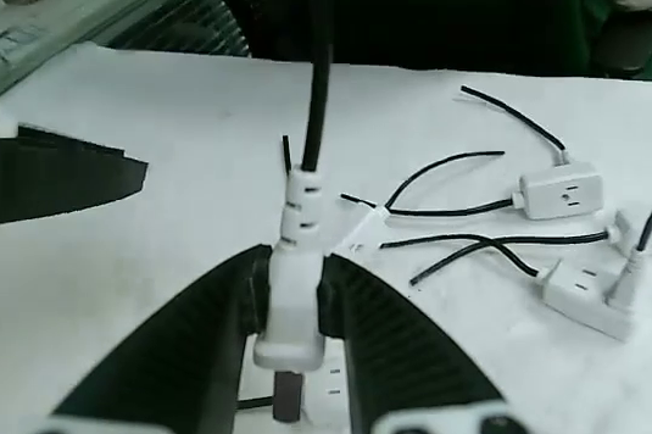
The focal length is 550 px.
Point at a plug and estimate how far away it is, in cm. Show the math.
Position in the image: (567, 189)
Endpoints: (553, 167), (562, 217)
Size in pixels = sqrt((562 - 553)**2 + (217 - 167)**2) = 51 px
Physical size ~ 3.4 cm
Distance = focal length * physical size / size in pixels = 550 * 3.4 / 51 = 36.7 cm
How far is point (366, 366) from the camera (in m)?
0.09
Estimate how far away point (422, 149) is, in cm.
46.2
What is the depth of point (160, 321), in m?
0.10
